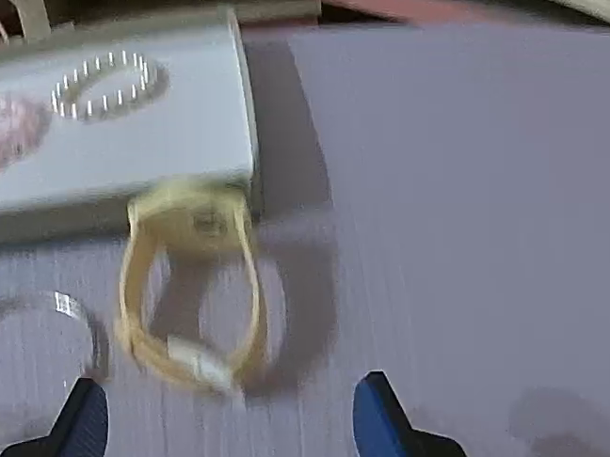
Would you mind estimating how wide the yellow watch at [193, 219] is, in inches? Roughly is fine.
roughly 2 in
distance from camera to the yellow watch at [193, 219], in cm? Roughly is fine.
roughly 22 cm
